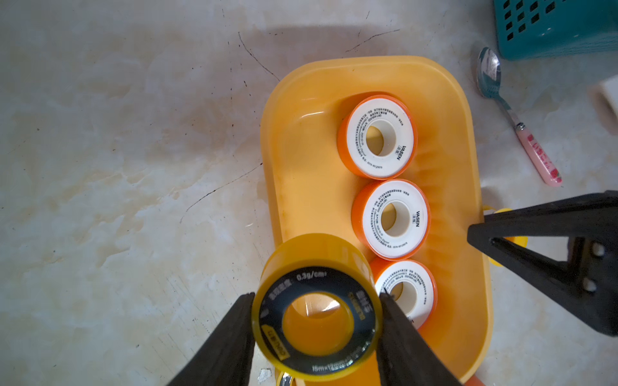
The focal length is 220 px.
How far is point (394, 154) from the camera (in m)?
0.198
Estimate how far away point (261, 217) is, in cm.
20.1
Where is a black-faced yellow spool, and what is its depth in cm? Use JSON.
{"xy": [318, 344], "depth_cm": 8.8}
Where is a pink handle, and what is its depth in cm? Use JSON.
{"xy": [539, 158], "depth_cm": 24.1}
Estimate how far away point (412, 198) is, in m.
0.201
